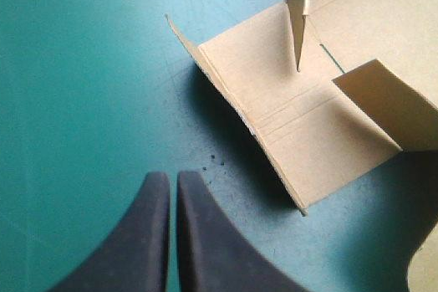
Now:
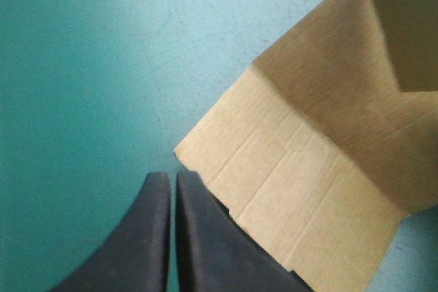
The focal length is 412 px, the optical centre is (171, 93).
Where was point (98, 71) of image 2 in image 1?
[119, 77]
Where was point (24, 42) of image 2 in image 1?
[50, 50]
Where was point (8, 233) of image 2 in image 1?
[33, 233]
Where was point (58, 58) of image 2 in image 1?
[82, 66]
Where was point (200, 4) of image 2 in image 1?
[218, 13]
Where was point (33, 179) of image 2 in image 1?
[58, 181]
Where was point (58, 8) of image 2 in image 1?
[82, 18]
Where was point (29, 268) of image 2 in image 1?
[53, 267]
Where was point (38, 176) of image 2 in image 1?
[62, 178]
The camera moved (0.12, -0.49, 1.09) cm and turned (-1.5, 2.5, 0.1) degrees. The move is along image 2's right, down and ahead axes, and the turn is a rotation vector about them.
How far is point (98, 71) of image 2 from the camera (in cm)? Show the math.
In image 1: (119, 77)
Lens distortion: small
Corrected for the turn = (119, 77) rotated by (1.5, -2.5, -0.1) degrees = (101, 66)
Disparity in y = 66 - 71 = -5 px, too small to triangulate
Depth: about 39.4 cm
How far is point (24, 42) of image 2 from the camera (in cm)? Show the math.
In image 1: (50, 50)
Lens distortion: small
Corrected for the turn = (50, 50) rotated by (1.5, -2.5, -0.1) degrees = (30, 39)
Disparity in x = 30 - 24 = 6 px, too small to triangulate
Depth: about 40.9 cm
